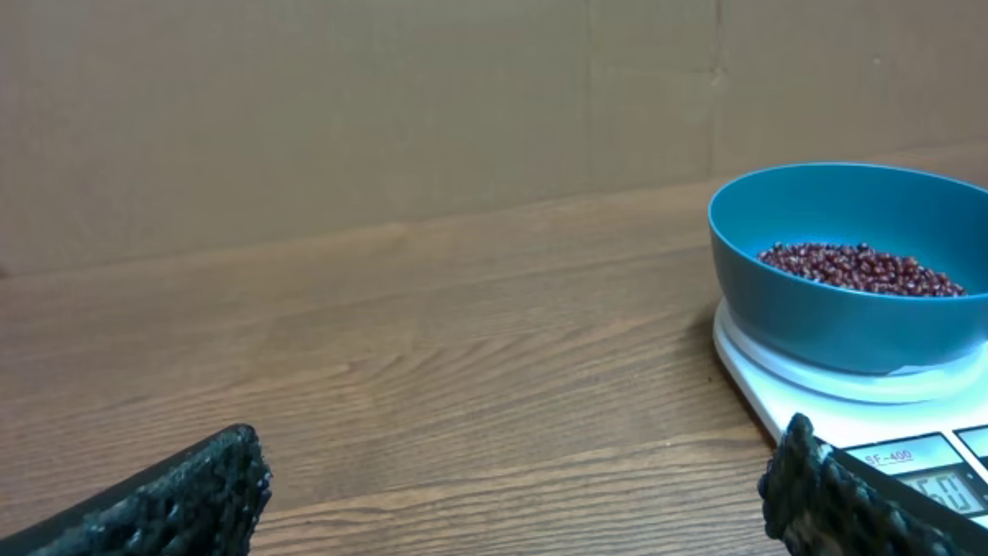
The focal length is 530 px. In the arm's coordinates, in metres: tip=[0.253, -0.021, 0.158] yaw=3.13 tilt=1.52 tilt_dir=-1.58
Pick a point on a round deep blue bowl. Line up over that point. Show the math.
Round deep blue bowl: pixel (923, 215)
Where the gripper would land: below the picture
Offset right in the picture ≈ 0.253 m
Offset up in the picture ≈ 0.248 m
Picture right, in the arm's axes = (cos(yaw), sin(yaw)) = (cos(3.13), sin(3.13)) = (-1.000, 0.012)
Picture up, in the arm's axes = (-sin(yaw), cos(yaw)) = (-0.012, -1.000)
Move = offset right × picture right + offset up × picture up = 0.253 × (-1.000, 0.012) + 0.248 × (-0.012, -1.000) = (-0.256, -0.245) m
Goal = tip + move = (0.253, -0.021) + (-0.256, -0.245) = (-0.003, -0.266) m
Distance to move = √((-0.256)² + (-0.245)²) = 0.354 m
Lined up to begin with (within 0.02 m)? 0.354 ≥ 0.02, so no
